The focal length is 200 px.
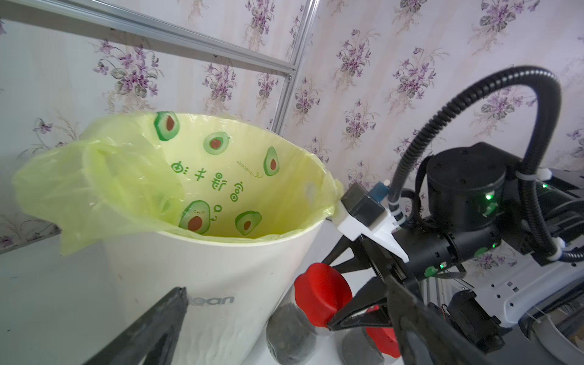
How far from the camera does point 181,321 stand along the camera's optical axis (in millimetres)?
87

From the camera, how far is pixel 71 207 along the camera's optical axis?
14.5 cm

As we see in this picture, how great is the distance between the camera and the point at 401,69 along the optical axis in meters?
0.67

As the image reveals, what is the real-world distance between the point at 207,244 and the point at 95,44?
44.3 centimetres

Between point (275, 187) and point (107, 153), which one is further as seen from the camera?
point (275, 187)

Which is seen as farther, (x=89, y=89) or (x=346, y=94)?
(x=346, y=94)

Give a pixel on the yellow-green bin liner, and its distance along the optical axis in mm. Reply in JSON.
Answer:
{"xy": [95, 180], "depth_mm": 151}

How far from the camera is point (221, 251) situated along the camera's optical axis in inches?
5.72

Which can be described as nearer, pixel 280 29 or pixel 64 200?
pixel 64 200

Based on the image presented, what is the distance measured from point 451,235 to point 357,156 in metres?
0.61

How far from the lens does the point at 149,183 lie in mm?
230

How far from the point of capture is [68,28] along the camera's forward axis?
324 millimetres

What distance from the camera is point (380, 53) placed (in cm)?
68.3

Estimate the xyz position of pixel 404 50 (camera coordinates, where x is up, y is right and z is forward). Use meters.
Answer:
(0.385, 0.367, 0.648)

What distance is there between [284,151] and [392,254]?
215 mm

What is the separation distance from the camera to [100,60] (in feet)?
1.22

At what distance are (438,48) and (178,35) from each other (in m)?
0.70

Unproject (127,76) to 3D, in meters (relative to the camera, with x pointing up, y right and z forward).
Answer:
(0.198, -0.328, 0.417)
